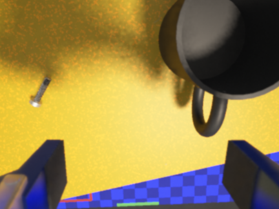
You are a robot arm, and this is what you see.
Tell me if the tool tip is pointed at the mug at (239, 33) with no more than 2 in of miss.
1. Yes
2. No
2
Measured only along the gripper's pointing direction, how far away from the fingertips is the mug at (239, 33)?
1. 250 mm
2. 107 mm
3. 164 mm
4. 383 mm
2
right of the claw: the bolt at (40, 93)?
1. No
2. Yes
1
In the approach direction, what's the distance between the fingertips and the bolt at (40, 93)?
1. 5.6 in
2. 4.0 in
2
